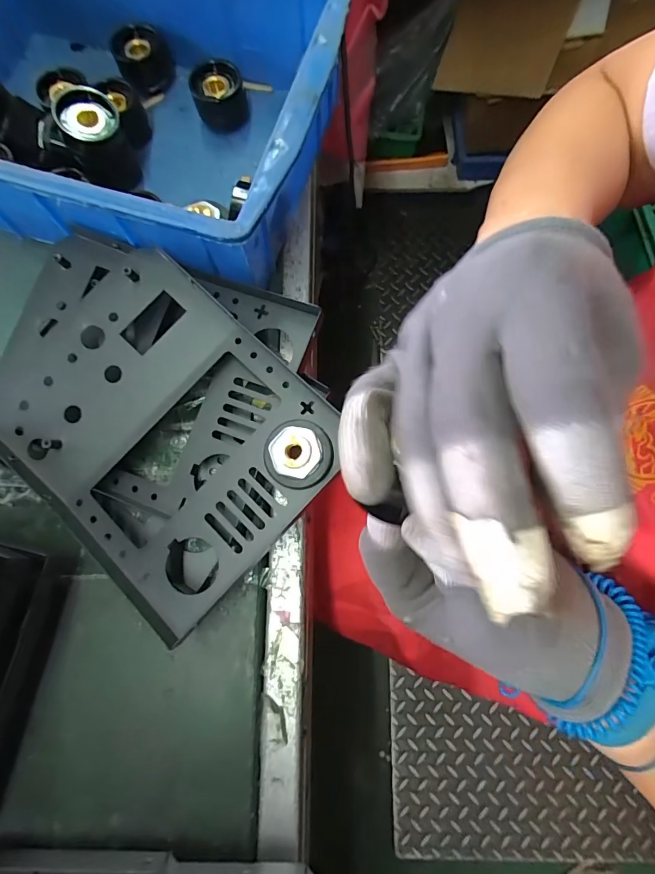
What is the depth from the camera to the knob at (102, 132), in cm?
30.4
